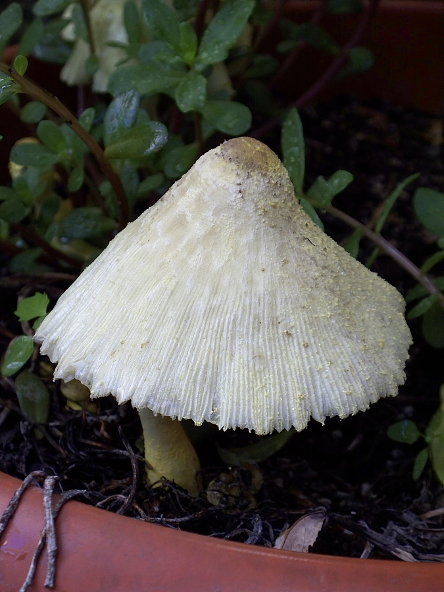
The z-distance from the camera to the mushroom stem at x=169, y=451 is twelve centimetres.
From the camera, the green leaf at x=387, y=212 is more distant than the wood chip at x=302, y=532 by two centimetres.
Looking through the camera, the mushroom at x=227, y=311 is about ten centimetres away.
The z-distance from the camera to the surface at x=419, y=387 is fifteen centimetres.
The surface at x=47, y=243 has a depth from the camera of fourteen centimetres.
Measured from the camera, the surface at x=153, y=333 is ten centimetres away.
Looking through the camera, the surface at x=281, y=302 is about eleven centimetres away.
